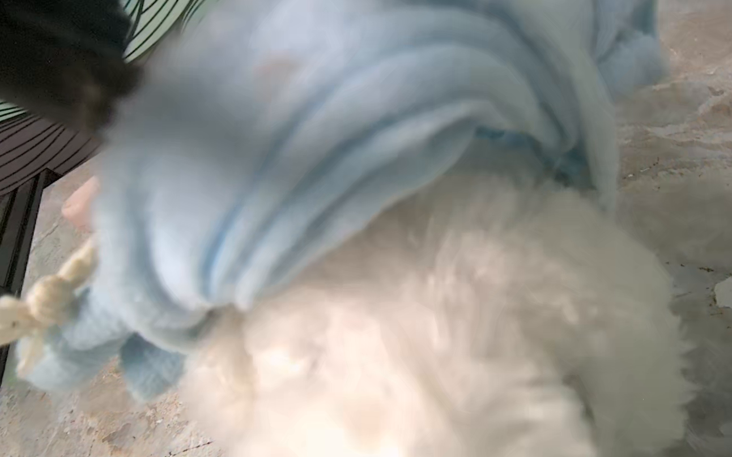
Please report the distance between the lens and the spot at pixel [717, 425].
A: 6.6 cm B: 12.2 cm
=> B
Could you check if the spot at pixel [702, 445] is closer to the camera than 20 cm?
A: Yes B: No
=> A
Check if the spot at pixel [720, 408] is closer to camera than the spot at pixel [638, 187].
A: No B: Yes
=> B
Depth to the spot at pixel [89, 425], please.
A: 15.4 cm B: 84.1 cm C: 47.8 cm D: 27.1 cm
=> D
the spot at pixel [654, 215] further from lens than the spot at pixel [390, 451]
A: Yes B: No
=> A
